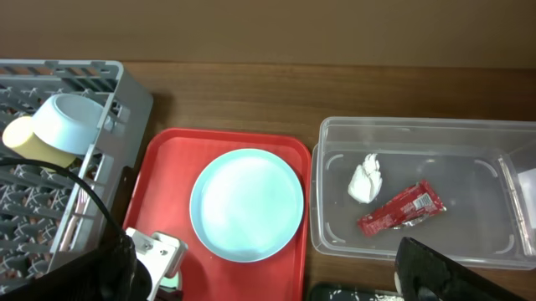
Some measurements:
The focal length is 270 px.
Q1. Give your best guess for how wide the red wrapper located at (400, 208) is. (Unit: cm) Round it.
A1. 4 cm

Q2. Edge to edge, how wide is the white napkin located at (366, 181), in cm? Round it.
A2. 4 cm

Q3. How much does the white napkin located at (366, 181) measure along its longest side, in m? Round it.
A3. 0.08 m

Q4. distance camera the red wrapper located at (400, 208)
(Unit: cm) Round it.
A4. 41 cm

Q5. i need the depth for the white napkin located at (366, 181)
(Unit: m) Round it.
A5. 0.42 m

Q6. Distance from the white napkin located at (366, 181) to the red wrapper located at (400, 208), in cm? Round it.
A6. 7 cm

